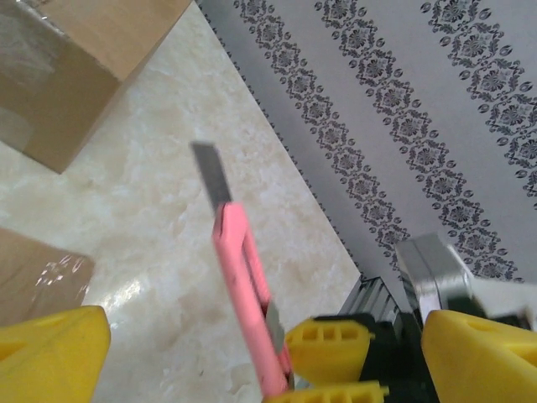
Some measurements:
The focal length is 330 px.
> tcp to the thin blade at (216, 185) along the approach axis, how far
about 4.8 cm
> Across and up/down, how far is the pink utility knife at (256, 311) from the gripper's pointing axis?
0.4 cm to the left, 3.3 cm down
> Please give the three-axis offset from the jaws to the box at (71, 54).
13.8 cm to the left, 6.6 cm up, 18.4 cm forward
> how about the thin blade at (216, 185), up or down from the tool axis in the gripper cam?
up
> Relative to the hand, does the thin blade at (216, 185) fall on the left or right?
left
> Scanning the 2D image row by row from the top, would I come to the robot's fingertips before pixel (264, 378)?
yes
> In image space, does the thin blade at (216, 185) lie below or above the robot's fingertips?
above
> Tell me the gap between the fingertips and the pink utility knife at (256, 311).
about 5.2 cm
